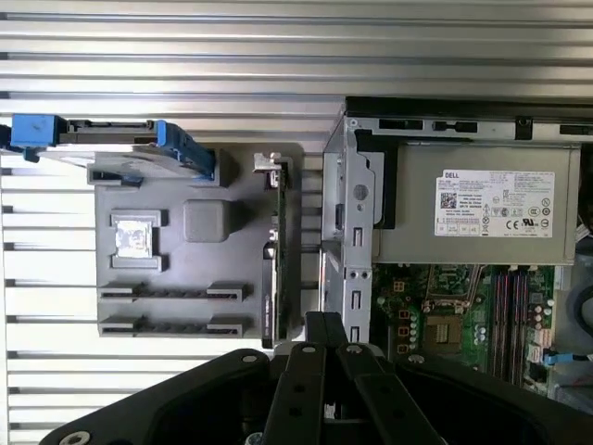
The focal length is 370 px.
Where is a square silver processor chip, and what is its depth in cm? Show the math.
Position in the image: (132, 234)
Endpoints: (133, 221), (133, 258)
Size in the image = 258 - 221 = 37 px
True size: about 3.8 cm
Distance = focal length * true size / size in the image = 370 * 3.8 / 37 = 38.0 cm
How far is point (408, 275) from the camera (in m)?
0.375
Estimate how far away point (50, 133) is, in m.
0.225
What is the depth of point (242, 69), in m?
0.379
